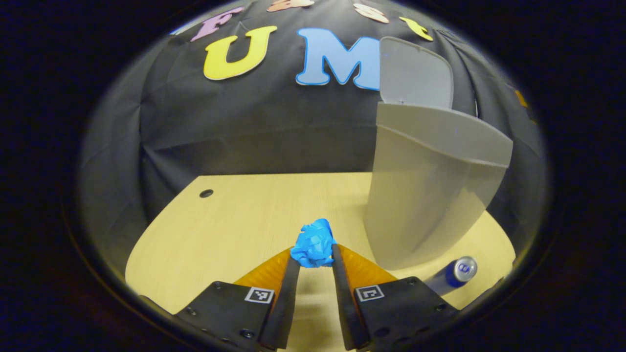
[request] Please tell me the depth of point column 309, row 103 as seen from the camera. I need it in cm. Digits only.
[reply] 50.0
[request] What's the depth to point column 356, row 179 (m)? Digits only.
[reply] 0.586
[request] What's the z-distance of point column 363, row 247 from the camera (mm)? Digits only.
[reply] 305
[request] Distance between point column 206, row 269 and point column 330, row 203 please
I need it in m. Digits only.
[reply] 0.390
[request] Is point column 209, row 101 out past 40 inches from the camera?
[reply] no
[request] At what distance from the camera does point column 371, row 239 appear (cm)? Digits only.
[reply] 30.3
